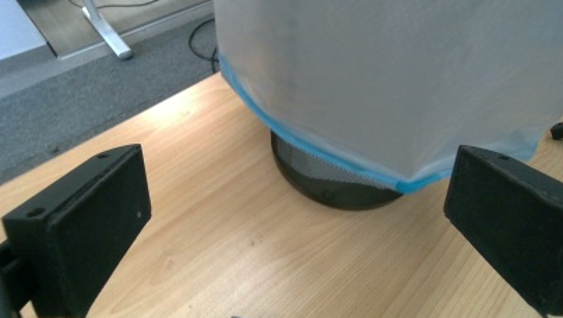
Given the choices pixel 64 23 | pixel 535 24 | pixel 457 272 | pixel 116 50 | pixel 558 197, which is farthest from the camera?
pixel 64 23

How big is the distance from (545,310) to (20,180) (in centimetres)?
45.3

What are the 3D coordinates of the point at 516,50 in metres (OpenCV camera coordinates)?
(0.108, -0.050, 0.139)

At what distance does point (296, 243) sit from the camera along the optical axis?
1.036 feet

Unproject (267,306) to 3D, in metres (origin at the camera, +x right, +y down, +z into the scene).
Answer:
(-0.013, 0.137, 0.281)

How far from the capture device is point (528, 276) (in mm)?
67

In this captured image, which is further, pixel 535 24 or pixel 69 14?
pixel 69 14

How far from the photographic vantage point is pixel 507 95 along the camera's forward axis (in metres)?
0.165

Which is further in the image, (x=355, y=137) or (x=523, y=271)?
(x=355, y=137)

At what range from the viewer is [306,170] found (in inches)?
13.31

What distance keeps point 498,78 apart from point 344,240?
0.214 meters

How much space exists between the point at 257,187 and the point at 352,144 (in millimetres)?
167

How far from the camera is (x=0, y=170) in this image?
1.056m

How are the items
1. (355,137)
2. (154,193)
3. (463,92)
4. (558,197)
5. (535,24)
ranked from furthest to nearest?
(154,193) → (355,137) → (463,92) → (535,24) → (558,197)

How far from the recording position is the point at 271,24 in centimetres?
17.8

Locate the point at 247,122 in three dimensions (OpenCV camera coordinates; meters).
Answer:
(-0.045, -0.050, 0.409)

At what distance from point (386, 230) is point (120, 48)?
4.979ft

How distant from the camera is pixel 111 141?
38.1 centimetres

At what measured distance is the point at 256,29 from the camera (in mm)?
194

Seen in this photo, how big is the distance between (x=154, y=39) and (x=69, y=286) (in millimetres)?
1705

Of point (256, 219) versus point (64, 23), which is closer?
point (256, 219)

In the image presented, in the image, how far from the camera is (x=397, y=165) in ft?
0.671

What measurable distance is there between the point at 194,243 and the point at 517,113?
289mm
